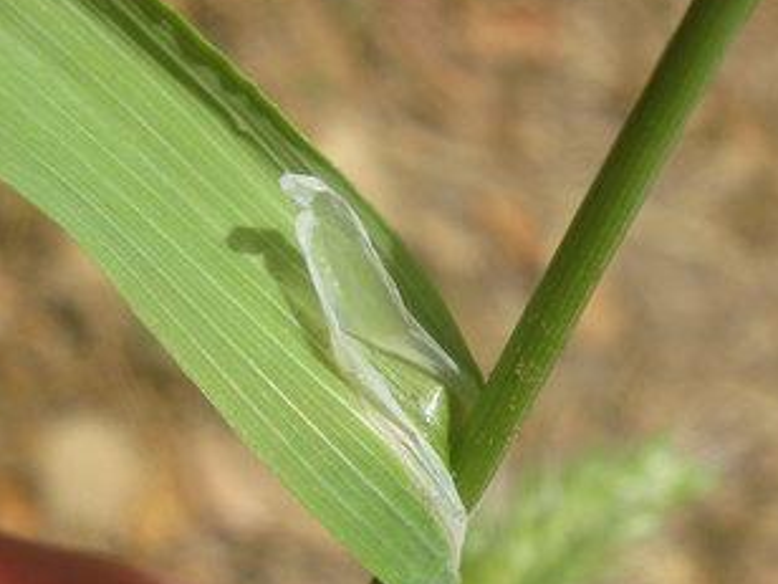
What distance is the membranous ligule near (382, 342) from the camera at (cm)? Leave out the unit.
9.7
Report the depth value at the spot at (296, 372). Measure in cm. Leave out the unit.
9.5
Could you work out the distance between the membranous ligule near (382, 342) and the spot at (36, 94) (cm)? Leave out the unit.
1.4
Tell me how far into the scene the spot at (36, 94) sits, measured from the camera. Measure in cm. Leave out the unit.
9.4
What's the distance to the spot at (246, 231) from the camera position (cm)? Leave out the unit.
9.6
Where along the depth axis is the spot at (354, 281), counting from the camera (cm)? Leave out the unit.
9.7
